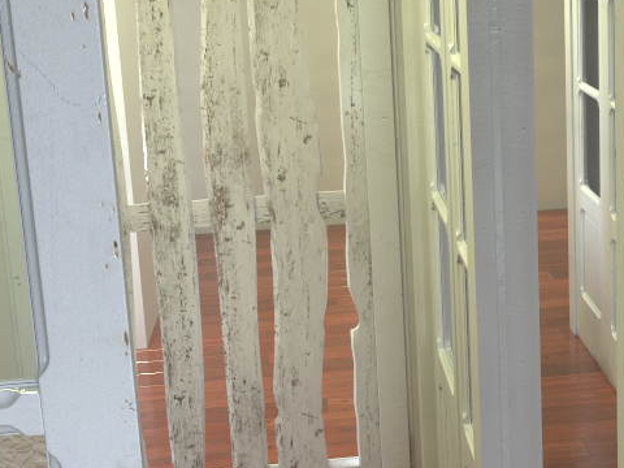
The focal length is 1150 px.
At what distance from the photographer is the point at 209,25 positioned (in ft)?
11.9

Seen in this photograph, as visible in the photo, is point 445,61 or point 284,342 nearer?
point 445,61

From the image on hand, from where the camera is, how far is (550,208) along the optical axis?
7461 mm

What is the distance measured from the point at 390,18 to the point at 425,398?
3.87ft

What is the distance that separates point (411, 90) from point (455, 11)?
0.71 m

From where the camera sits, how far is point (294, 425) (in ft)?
13.1

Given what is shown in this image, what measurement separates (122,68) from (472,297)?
342 cm

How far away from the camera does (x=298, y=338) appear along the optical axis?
3.91 metres

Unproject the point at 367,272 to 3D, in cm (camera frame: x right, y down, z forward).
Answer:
(19, 13, 386)

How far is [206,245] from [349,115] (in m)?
3.60

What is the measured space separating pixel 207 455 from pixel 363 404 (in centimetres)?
75

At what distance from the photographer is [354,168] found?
3.76m

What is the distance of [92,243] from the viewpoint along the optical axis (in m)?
0.85

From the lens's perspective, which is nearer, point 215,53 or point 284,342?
point 215,53

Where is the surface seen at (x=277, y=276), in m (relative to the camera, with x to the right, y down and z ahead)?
(-0.11, 0.14, 3.86)

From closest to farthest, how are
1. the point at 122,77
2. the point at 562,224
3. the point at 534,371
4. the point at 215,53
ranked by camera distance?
1. the point at 534,371
2. the point at 215,53
3. the point at 122,77
4. the point at 562,224

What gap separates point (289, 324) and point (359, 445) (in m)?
0.50

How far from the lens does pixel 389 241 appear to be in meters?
3.78

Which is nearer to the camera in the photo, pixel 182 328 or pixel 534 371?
pixel 534 371

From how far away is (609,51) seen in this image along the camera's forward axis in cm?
435

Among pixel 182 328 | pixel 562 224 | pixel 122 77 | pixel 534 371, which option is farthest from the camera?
pixel 562 224

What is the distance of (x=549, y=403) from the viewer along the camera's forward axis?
460 cm

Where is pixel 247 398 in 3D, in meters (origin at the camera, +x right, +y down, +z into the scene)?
(-0.21, 0.55, 3.96)
